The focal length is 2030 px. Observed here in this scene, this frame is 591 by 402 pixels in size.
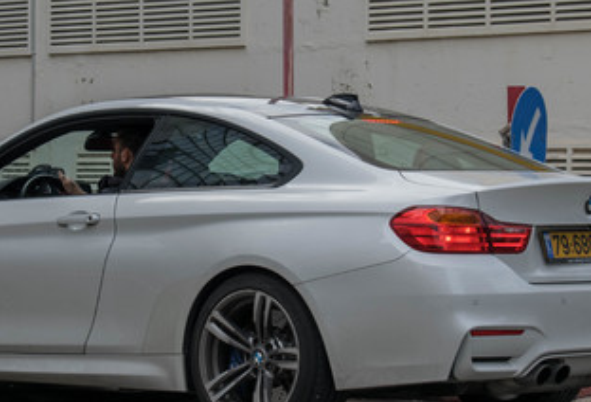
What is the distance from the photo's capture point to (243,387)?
842 cm

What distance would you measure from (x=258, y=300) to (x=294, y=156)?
647 mm

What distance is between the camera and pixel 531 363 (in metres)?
7.93

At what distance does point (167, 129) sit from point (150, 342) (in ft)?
3.29

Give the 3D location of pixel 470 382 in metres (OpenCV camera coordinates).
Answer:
(0.68, 0.71, 7.95)

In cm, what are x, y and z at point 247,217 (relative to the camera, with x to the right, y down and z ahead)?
(-20, 7, 838)

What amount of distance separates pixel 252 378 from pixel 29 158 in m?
1.95

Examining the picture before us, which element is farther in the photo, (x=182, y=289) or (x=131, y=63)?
(x=131, y=63)

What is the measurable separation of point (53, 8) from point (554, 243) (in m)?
14.2

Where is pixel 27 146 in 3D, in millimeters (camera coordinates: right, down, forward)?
(-1256, -253, 9464)

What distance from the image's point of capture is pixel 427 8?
18.1m

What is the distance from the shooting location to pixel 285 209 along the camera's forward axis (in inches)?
326

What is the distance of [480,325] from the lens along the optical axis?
25.7 ft

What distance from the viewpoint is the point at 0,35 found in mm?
22293

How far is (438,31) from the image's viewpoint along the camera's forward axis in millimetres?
18036

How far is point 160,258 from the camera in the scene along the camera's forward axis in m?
8.62

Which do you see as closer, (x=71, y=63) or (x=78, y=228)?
(x=78, y=228)

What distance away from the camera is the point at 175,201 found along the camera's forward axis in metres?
8.66

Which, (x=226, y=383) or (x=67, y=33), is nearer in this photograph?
(x=226, y=383)

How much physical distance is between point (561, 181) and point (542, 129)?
4576 mm

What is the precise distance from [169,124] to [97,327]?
3.17 ft
